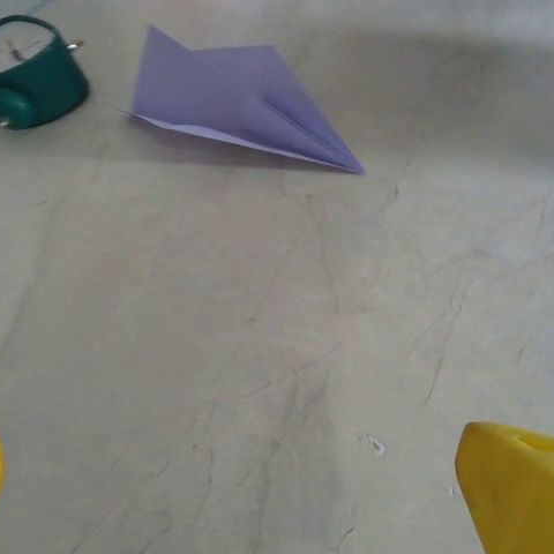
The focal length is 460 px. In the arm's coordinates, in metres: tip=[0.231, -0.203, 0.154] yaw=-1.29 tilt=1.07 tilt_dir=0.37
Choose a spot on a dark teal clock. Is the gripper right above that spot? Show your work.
Dark teal clock: at (24, 80)
Where the gripper would land: (277, 526)
Error right in the picture ≈ -0.173 m
Error up in the picture ≈ 0.307 m
Picture right, in the arm's axes = (cos(yaw), sin(yaw)) = (cos(-1.29), sin(-1.29)) = (0.277, -0.961)
Picture up, in the arm's axes = (-sin(yaw), cos(yaw)) = (0.961, 0.277)
Move = error right · picture right + error up · picture up = -0.173 · (0.277, -0.961) + 0.307 · (0.961, 0.277) = (0.247, 0.251) m
Target = tip + move = (0.231, -0.203) + (0.247, 0.251) = (0.478, 0.048) m
Distance to move = √(0.247² + 0.251²) = 0.352 m
Lined up (within 0.02 m)? 0.352 ≥ 0.02, so no
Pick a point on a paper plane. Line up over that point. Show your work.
Paper plane: at (242, 97)
Where the gripper would land: (277, 526)
Error right in the picture ≈ -0.002 m
Error up in the picture ≈ 0.260 m
Picture right, in the arm's axes = (cos(yaw), sin(yaw)) = (cos(-1.29), sin(-1.29)) = (0.277, -0.961)
Picture up, in the arm's axes = (-sin(yaw), cos(yaw)) = (0.961, 0.277)
Move = error right · picture right + error up · picture up = -0.002 · (0.277, -0.961) + 0.260 · (0.961, 0.277) = (0.249, 0.074) m
Target = tip + move = (0.231, -0.203) + (0.249, 0.074) = (0.480, -0.129) m
Distance to move = √(0.249² + 0.074²) = 0.260 m
Lined up to begin with (within 0.02 m)? 0.260 ≥ 0.02, so no
